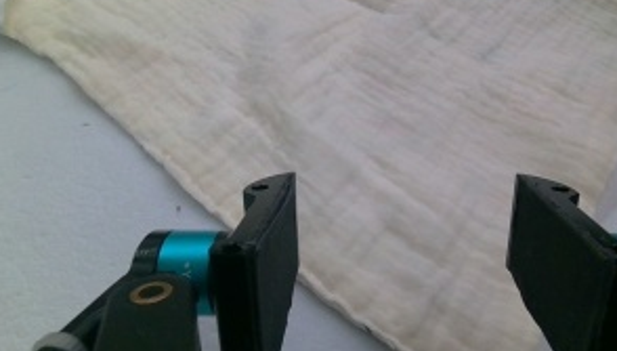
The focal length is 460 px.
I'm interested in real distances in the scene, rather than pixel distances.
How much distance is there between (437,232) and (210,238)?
0.099 meters

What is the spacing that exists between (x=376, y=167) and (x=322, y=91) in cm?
4.8

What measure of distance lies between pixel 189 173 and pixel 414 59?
11.8cm

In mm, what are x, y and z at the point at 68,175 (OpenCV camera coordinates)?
(-87, 0, 176)

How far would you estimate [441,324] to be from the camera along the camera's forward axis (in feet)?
0.455

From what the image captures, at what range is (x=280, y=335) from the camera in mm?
86

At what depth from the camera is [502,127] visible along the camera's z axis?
191 millimetres

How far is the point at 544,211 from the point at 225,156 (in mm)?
126

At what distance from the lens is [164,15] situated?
0.237 meters

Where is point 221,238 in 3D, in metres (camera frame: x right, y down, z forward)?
(-0.015, 0.011, 0.082)

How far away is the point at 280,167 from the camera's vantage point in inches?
7.00

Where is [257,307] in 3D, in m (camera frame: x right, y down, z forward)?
(-0.008, 0.021, 0.074)

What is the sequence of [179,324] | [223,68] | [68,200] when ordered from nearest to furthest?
[179,324], [68,200], [223,68]

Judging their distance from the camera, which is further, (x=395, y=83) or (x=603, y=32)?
(x=603, y=32)

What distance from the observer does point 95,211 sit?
166 millimetres

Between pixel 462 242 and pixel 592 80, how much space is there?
0.123 metres

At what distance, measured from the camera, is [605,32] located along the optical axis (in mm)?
236

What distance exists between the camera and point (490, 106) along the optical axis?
199 mm

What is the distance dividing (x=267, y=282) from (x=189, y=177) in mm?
104

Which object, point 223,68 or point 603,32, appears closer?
point 223,68

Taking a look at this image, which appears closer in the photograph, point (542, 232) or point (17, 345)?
point (542, 232)

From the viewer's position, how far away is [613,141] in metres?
0.187

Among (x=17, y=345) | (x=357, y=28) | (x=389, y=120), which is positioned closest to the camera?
(x=17, y=345)
